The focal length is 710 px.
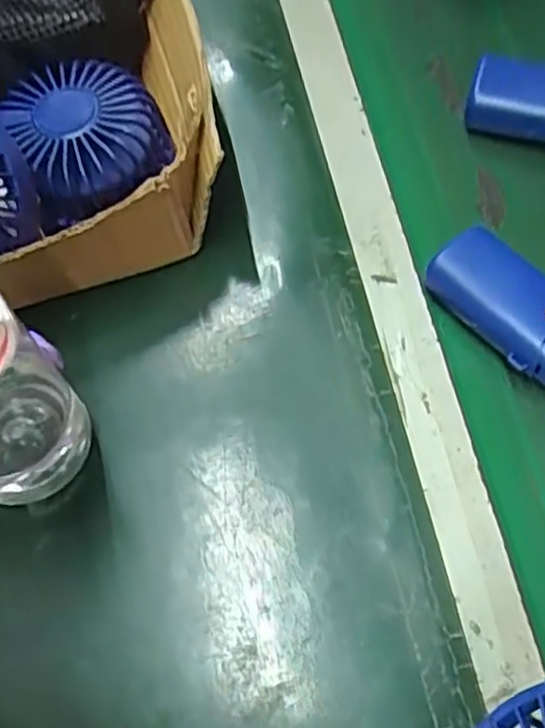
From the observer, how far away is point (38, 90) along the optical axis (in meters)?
0.398

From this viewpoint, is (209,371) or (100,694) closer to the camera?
(100,694)

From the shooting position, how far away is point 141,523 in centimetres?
33.1

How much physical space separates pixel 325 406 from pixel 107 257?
0.129m

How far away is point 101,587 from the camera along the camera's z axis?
320mm

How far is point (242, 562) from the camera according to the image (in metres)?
0.321

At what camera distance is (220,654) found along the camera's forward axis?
0.301 meters

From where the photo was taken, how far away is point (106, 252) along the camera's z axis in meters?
0.368

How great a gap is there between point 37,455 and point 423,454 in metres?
0.180

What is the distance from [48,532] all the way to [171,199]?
0.167 m

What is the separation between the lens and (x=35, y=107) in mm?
389

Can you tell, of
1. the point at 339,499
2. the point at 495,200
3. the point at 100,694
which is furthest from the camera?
the point at 495,200

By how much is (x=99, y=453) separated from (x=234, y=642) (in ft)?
0.364

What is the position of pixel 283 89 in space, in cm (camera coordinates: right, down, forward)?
(0.8, -16.0, 45.5)

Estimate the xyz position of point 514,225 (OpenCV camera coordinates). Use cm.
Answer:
(16.3, -9.1, 48.6)

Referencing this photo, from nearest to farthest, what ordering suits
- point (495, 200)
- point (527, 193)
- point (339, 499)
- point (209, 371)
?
1. point (339, 499)
2. point (209, 371)
3. point (495, 200)
4. point (527, 193)

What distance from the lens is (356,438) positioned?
1.124 feet

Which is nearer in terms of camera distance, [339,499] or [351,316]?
[339,499]

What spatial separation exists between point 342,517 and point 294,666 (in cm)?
7.1

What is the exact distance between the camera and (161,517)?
332mm

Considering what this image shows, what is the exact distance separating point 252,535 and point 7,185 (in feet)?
0.640

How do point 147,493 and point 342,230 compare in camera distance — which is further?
point 342,230

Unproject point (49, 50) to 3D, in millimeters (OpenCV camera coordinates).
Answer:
(-113, -158, 411)
